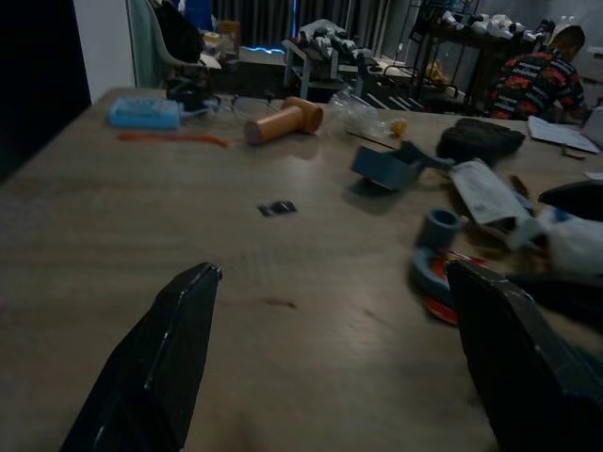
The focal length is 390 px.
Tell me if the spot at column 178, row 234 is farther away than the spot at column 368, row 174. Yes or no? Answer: no
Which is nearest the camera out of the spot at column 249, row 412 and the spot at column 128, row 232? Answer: the spot at column 249, row 412
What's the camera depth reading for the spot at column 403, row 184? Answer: approximately 41.0 cm
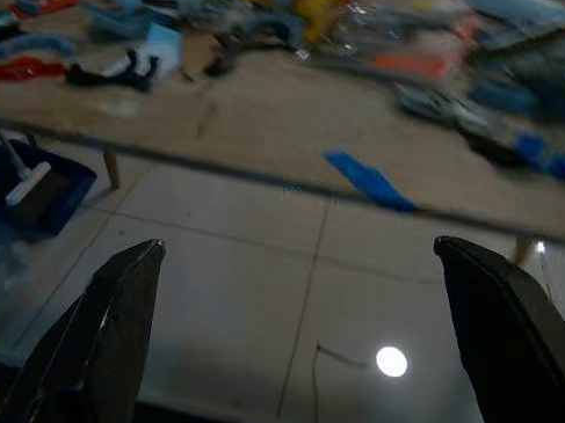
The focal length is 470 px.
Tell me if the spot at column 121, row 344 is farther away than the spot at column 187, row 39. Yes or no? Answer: no
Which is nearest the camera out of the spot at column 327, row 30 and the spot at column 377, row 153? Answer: the spot at column 377, row 153
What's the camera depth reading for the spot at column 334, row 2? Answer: approximately 43.3 cm
